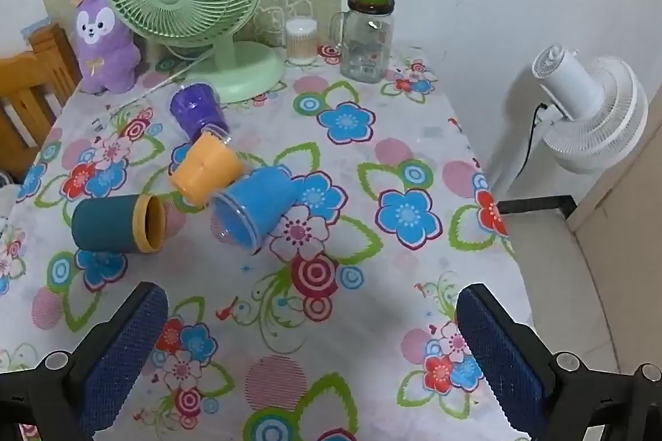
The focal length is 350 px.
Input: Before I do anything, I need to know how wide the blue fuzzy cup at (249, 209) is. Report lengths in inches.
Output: 2.4 in.
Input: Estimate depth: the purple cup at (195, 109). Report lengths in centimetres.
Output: 44.7 cm.
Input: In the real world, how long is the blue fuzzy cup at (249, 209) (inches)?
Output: 3.9 in.
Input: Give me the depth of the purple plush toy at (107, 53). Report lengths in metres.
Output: 0.514 m.
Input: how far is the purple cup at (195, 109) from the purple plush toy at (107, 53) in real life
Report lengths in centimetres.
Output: 25.5 cm.
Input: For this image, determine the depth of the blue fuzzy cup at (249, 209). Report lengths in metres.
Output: 0.336 m.
